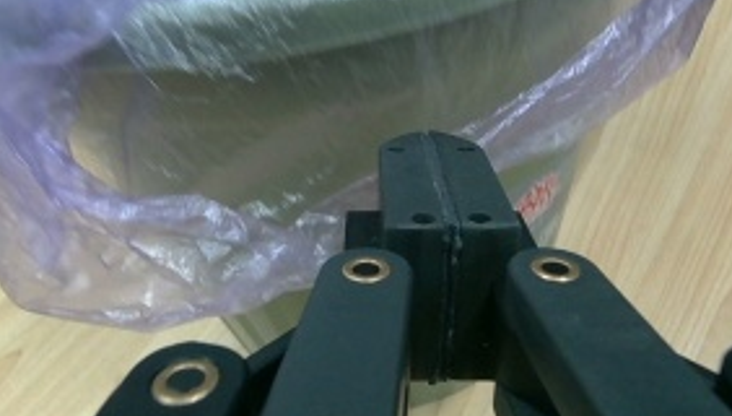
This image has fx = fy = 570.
Report the depth value at the spot at [696, 349]. Report lengths in m. Round it.
0.24
am i right that the spot at [704, 243] is further from camera than the spot at [328, 313]
True or false?
True
Tell me the distance from the viewpoint to the spot at [312, 341]. Report lengths in m. Round it.
0.06
Pick the farther one: the spot at [198, 365] or the spot at [460, 235].
spot at [460, 235]
How far does the camera sit from the spot at [416, 235] (m)? Round it.
0.08
If you measured straight from the spot at [198, 365] to the spot at [696, 349] with a ruler, what would you get (m)? Round it.
0.25
